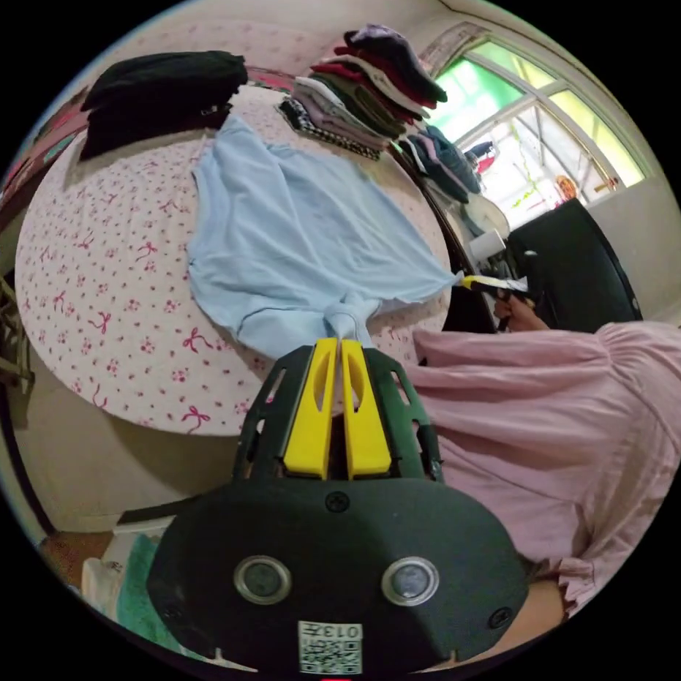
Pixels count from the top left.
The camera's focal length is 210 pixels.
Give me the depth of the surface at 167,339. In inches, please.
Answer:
about 6.4 inches
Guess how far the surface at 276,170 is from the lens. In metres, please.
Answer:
about 0.267 metres
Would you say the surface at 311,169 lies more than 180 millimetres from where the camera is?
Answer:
yes
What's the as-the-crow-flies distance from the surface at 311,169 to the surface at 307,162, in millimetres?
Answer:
about 27 millimetres
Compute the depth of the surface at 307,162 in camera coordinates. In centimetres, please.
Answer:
about 34.5 centimetres
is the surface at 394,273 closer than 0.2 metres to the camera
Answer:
no
